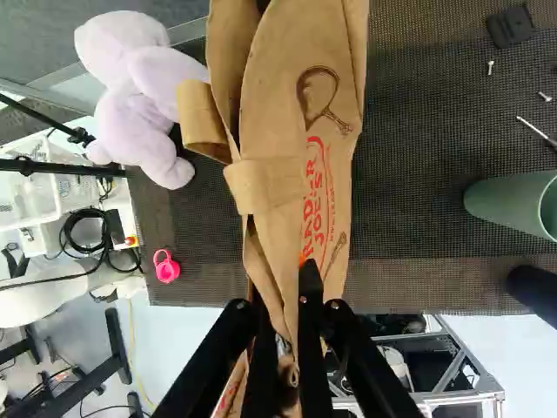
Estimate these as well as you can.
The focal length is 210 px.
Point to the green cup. (505, 205)
